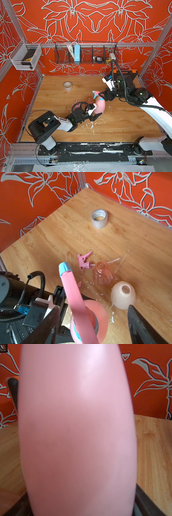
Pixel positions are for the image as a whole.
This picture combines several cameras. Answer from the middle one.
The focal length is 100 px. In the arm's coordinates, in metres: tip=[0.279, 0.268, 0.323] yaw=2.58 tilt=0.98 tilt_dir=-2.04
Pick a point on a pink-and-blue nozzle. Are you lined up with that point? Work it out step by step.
Pink-and-blue nozzle: pixel (74, 294)
Where the gripper would land if lowered straight down: (105, 312)
Gap right in the picture ≈ -0.021 m
Gap up in the picture ≈ 0.015 m
Picture right, in the arm's axes = (cos(yaw), sin(yaw)) = (cos(2.58), sin(2.58)) = (-0.846, 0.533)
Picture up, in the arm's axes = (-sin(yaw), cos(yaw)) = (-0.533, -0.846)
Move = gap right × picture right + gap up × picture up = -0.021 × (-0.846, 0.533) + 0.015 × (-0.533, -0.846) = (0.010, -0.024) m
New position = tip + move = (0.279, 0.268) + (0.010, -0.024) = (0.289, 0.244) m
Length of the move = √(0.010² + (-0.024)²) = 0.026 m
Lined up (within 0.02 m)? 0.026 ≥ 0.02, so no
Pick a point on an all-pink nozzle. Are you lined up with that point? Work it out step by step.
All-pink nozzle: pixel (83, 262)
Where the gripper would land if lowered straight down: (105, 312)
Gap right in the picture ≈ -0.091 m
Gap up in the picture ≈ 0.192 m
Picture right, in the arm's axes = (cos(yaw), sin(yaw)) = (cos(2.58), sin(2.58)) = (-0.846, 0.533)
Picture up, in the arm's axes = (-sin(yaw), cos(yaw)) = (-0.533, -0.846)
Move = gap right × picture right + gap up × picture up = -0.091 × (-0.846, 0.533) + 0.192 × (-0.533, -0.846) = (-0.025, -0.211) m
New position = tip + move = (0.279, 0.268) + (-0.025, -0.211) = (0.254, 0.057) m
Length of the move = √((-0.025)² + (-0.211)²) = 0.212 m
Lined up (within 0.02 m)? 0.212 ≥ 0.02, so no
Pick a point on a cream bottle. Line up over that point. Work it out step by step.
Cream bottle: pixel (123, 294)
Where the gripper would land if lowered straight down: (105, 312)
Gap right in the picture ≈ 0.053 m
Gap up in the picture ≈ 0.038 m
Picture right, in the arm's axes = (cos(yaw), sin(yaw)) = (cos(2.58), sin(2.58)) = (-0.846, 0.533)
Picture up, in the arm's axes = (-sin(yaw), cos(yaw)) = (-0.533, -0.846)
Move = gap right × picture right + gap up × picture up = 0.053 × (-0.846, 0.533) + 0.038 × (-0.533, -0.846) = (-0.065, -0.004) m
New position = tip + move = (0.279, 0.268) + (-0.065, -0.004) = (0.214, 0.264) m
Length of the move = √((-0.065)² + (-0.004)²) = 0.065 m
Lined up before moving (within 0.02 m)? 0.065 ≥ 0.02, so no
